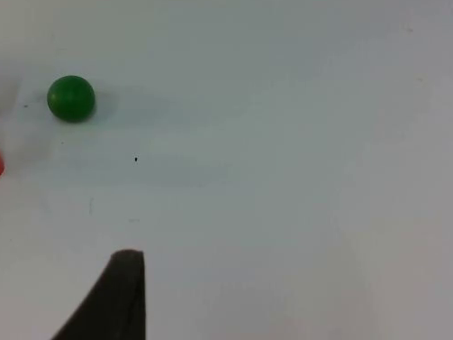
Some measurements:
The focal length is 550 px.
Operator: How wide do my fingers need to spread to hold the small green ball (mm)? A rough figure will do. Number only.
Robot: 43
